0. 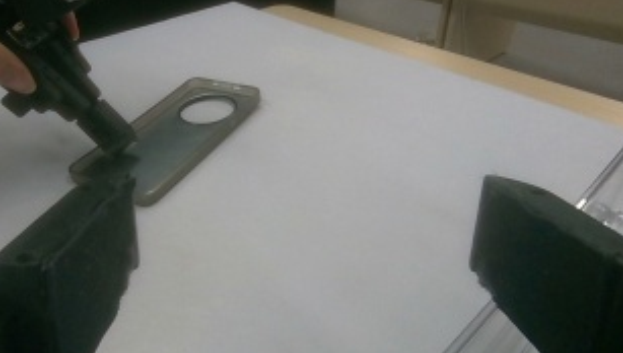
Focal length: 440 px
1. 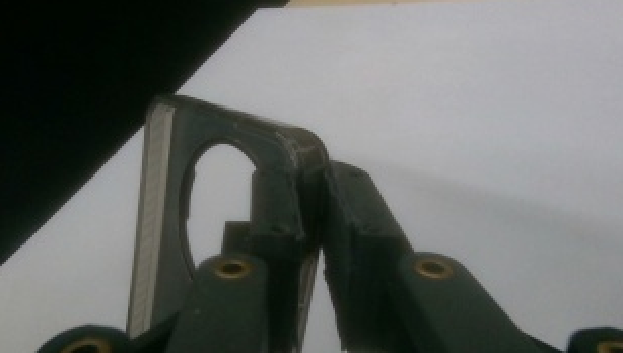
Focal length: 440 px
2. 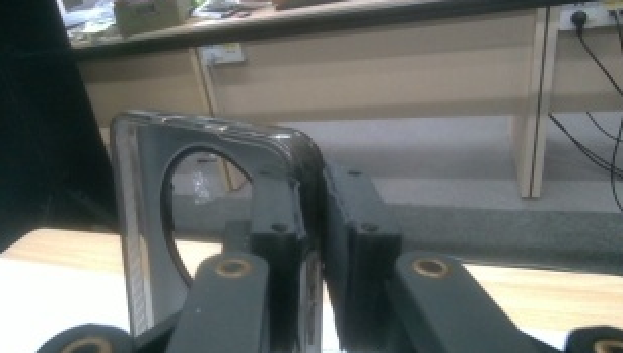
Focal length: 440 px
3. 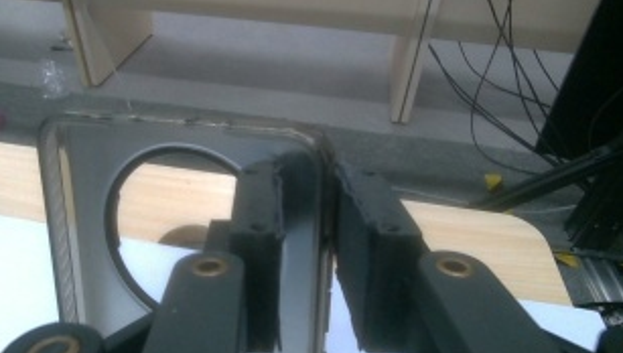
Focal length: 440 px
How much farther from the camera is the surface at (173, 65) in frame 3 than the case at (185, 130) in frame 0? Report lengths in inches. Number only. 59.7
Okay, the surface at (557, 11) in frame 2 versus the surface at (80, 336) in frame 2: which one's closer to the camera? surface at (80, 336) in frame 2
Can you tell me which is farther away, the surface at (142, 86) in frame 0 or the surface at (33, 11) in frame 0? surface at (142, 86) in frame 0
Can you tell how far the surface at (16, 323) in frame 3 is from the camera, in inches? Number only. 8.7
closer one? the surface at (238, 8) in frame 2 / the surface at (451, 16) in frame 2 surface at (451, 16) in frame 2
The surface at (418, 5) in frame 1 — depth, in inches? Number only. 15.3
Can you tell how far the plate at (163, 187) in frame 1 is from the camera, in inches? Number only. 6.4
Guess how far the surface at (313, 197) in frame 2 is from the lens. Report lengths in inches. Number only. 4.3
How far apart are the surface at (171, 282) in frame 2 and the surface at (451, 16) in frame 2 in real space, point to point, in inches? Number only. 56.9
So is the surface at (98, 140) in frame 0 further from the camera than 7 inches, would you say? Yes
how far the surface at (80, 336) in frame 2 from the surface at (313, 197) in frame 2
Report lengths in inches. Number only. 2.5
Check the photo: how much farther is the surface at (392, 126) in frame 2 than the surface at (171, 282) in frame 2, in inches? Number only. 88.6
